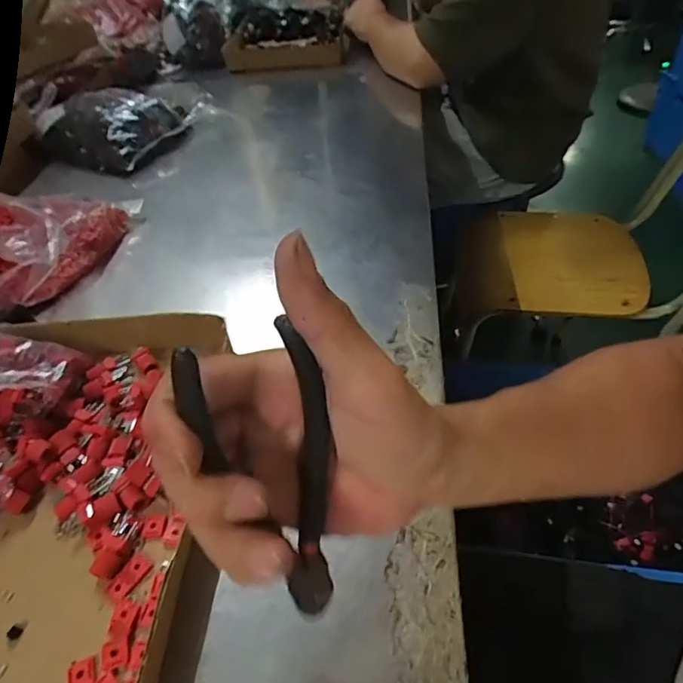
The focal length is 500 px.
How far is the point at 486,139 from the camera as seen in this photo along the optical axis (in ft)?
3.420

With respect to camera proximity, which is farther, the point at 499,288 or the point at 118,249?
the point at 499,288

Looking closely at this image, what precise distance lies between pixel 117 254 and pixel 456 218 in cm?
86.6

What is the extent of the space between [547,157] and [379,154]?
66.4 cm

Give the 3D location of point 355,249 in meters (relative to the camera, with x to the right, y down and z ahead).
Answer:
(0.014, -0.095, 0.516)

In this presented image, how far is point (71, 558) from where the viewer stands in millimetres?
302

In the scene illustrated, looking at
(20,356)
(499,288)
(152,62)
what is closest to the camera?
(20,356)

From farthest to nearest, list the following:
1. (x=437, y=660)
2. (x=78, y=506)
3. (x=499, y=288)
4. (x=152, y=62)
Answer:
(x=499, y=288) → (x=152, y=62) → (x=78, y=506) → (x=437, y=660)

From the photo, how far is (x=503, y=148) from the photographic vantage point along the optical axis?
3.520 ft

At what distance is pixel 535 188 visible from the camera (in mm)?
1164

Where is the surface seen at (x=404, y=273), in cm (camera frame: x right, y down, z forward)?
(6.0, -6.5, 47.8)

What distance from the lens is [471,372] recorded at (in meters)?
1.096

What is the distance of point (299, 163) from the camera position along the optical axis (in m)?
0.675

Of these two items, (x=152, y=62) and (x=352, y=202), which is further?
(x=152, y=62)

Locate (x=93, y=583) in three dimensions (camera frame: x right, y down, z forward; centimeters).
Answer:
(-14.4, 14.0, 28.8)

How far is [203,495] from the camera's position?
0.538ft

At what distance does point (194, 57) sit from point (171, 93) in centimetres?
10.8

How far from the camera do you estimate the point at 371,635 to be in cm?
26.3

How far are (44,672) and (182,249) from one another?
47.1cm

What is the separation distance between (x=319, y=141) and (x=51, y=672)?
30.52 inches

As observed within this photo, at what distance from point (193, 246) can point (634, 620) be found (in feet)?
1.977

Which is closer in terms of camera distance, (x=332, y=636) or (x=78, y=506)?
(x=332, y=636)

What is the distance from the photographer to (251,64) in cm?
98.6
